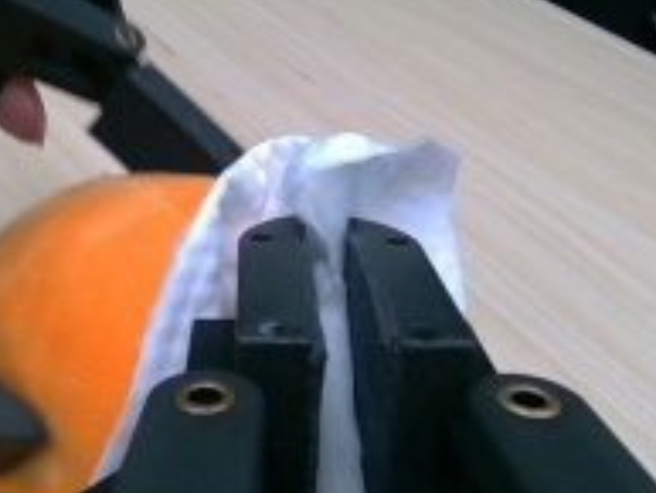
- Is pixel column 616, row 270 farther from the camera than the white wipe seen at column 344, row 168? Yes or no?
- Yes
- what depth is pixel column 528, row 290 at
A rough figure will do. Say it as you would aloud.
- Three hundred twenty-five millimetres
- What distance is pixel column 311, row 355 from the camera at? A rough figure will do. Say it as you would aloud.
- Seventy-four millimetres
